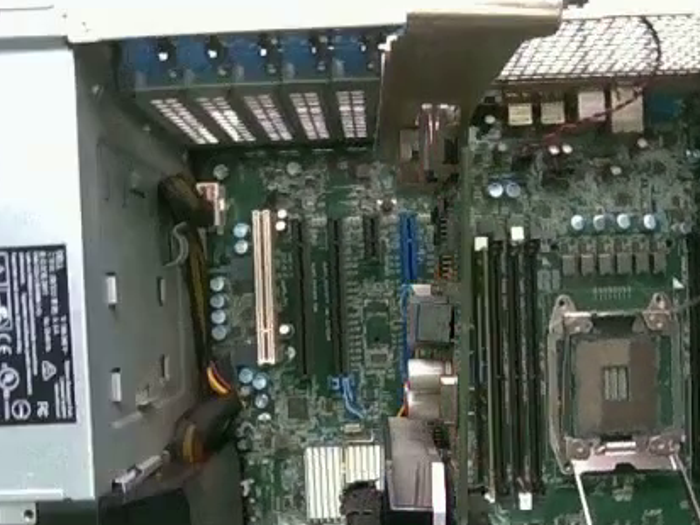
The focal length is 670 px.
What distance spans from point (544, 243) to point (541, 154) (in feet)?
0.164

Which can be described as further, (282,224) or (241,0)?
(282,224)

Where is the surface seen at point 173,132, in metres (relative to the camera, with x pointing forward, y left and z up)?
(0.348, 0.089, 0.065)

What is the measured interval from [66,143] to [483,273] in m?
0.223

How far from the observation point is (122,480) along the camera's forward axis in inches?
10.23

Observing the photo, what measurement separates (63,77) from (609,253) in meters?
0.288

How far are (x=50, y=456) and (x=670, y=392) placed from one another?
1.051 ft

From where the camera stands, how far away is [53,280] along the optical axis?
24.3 centimetres

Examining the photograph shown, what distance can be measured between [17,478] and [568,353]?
0.281m

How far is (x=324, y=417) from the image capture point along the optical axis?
37.8cm

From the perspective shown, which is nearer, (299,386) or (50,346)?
(50,346)

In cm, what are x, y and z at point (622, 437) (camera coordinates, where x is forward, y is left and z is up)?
(36.9, -15.7, -10.0)

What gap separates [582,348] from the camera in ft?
1.222

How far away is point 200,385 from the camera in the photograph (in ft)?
1.245

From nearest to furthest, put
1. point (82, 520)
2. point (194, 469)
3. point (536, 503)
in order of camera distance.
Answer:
point (82, 520) < point (194, 469) < point (536, 503)

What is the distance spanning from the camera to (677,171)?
1.243 feet

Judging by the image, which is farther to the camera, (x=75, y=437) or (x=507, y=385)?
(x=507, y=385)

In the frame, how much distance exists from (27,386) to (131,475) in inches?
2.19

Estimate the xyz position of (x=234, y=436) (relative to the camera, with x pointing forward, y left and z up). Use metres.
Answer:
(0.366, 0.064, -0.096)

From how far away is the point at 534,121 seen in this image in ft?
1.236

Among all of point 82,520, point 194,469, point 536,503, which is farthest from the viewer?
point 536,503

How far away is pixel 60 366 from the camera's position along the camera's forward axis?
9.50 inches

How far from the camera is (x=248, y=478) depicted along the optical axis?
1.239 ft
